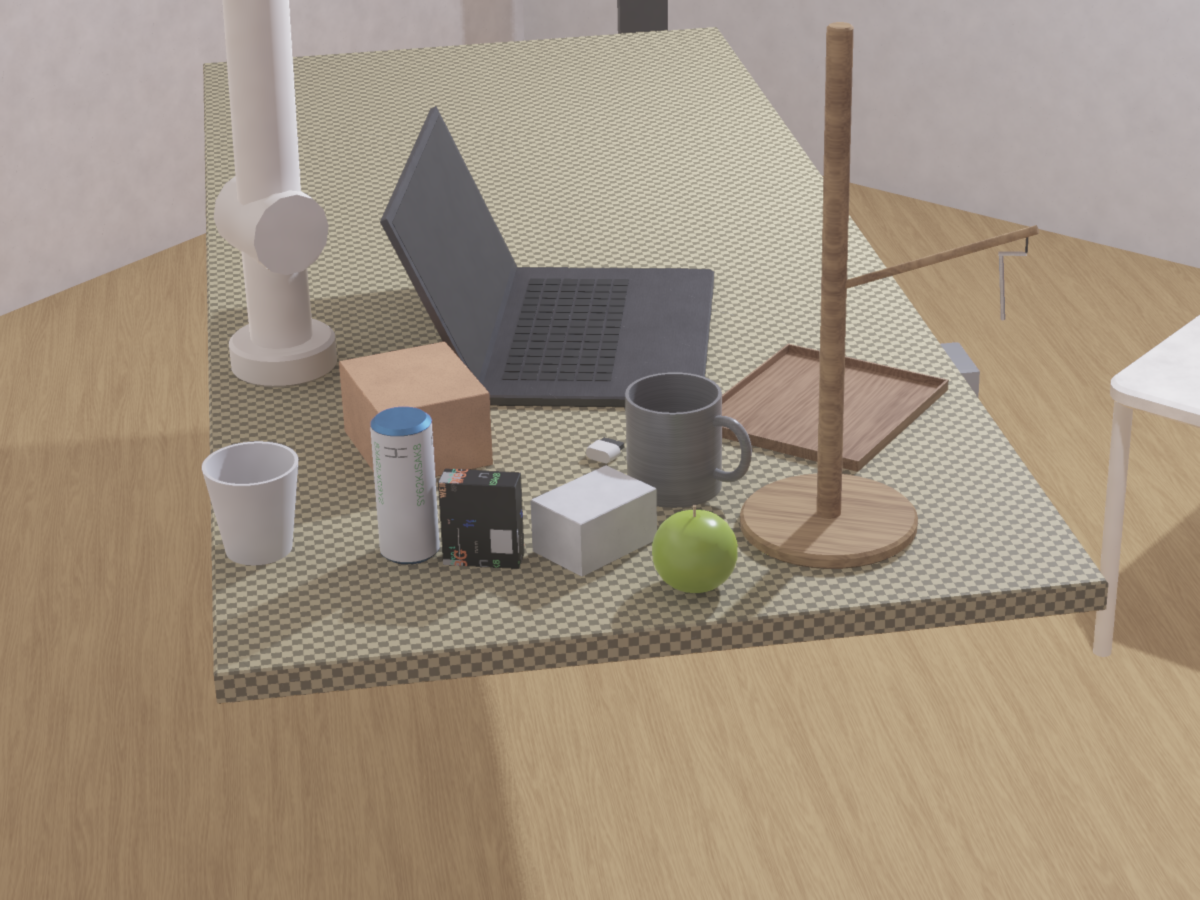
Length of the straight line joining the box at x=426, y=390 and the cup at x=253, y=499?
Approximately 0.24 metres.
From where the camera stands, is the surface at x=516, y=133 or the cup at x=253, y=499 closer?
The cup at x=253, y=499.
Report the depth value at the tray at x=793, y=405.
Approximately 2.31 metres.
